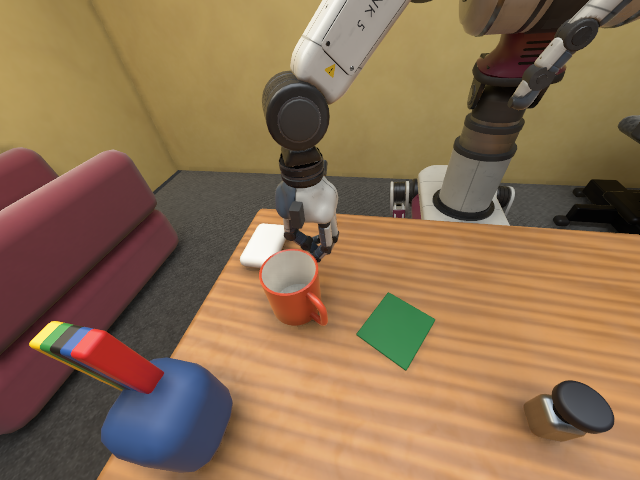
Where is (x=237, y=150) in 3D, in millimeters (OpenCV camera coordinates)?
(-708, -768, 2185)

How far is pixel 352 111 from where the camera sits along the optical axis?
1776 mm

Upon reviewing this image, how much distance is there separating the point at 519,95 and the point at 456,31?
160.1 cm

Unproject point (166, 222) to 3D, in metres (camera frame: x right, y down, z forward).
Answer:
(-0.917, -0.105, 1.521)

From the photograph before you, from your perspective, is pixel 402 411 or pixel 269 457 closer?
pixel 269 457

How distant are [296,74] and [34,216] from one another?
119.0 centimetres

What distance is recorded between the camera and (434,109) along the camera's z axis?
5.462 ft

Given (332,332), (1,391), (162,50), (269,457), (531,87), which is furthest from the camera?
(162,50)

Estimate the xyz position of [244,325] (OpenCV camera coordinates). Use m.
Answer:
(-0.128, 0.144, 0.430)

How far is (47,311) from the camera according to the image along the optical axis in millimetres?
1019

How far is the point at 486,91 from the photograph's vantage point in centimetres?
64.6

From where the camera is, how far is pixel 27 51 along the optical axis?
53.95 inches

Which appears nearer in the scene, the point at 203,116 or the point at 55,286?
the point at 55,286

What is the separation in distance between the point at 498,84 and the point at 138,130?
2.417 m

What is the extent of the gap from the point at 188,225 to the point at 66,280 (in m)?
0.869

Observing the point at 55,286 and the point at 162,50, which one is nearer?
the point at 55,286

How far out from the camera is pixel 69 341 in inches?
7.51

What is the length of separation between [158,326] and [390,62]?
6.446 feet

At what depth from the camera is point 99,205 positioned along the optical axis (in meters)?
1.108

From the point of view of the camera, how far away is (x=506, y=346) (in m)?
0.373

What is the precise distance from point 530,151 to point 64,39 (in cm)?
301.8

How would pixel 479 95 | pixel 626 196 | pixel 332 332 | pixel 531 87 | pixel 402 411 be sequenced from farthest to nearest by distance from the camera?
pixel 626 196 > pixel 479 95 > pixel 332 332 > pixel 402 411 > pixel 531 87

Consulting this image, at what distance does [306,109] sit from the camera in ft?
0.861
